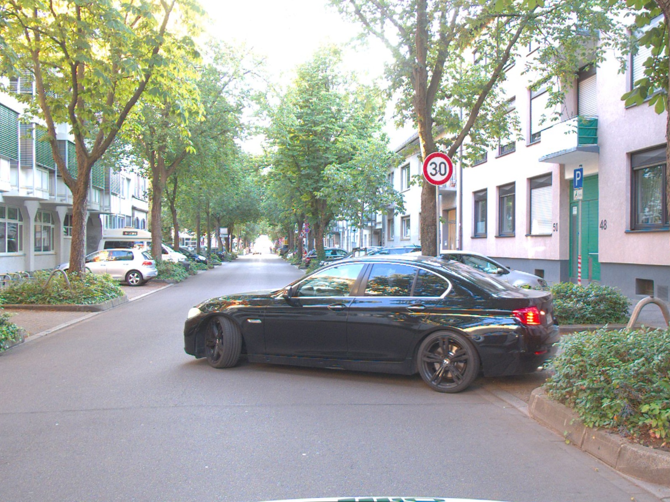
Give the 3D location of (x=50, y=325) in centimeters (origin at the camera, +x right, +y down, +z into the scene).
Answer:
(-581, 146, 1403)

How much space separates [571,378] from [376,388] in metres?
2.29

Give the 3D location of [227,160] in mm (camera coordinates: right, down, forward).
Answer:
(-5847, -4705, 36861)

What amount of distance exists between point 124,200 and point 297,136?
19.9 metres

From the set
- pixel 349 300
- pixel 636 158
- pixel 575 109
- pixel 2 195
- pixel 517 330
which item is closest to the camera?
pixel 517 330

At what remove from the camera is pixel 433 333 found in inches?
306

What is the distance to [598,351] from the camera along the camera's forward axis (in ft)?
18.4

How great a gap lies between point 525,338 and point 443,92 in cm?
914

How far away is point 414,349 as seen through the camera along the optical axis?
759 centimetres

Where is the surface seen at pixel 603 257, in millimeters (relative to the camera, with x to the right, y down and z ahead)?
(7313, 163, 18189)

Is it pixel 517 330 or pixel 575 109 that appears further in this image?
pixel 575 109

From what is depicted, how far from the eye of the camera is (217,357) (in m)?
8.85

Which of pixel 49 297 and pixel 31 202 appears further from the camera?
pixel 31 202

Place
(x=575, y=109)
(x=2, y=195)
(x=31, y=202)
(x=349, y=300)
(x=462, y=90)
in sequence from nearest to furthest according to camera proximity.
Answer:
(x=349, y=300)
(x=462, y=90)
(x=575, y=109)
(x=2, y=195)
(x=31, y=202)

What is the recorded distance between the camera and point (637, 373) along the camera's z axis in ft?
18.0

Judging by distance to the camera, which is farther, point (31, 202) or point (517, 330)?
point (31, 202)

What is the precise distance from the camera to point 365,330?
7774 millimetres

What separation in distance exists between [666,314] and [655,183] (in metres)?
4.77

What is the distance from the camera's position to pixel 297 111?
120ft

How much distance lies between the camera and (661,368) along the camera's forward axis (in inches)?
210

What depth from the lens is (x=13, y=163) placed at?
2813 cm

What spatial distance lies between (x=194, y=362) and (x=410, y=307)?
3.28 metres

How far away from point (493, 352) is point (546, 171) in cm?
1597
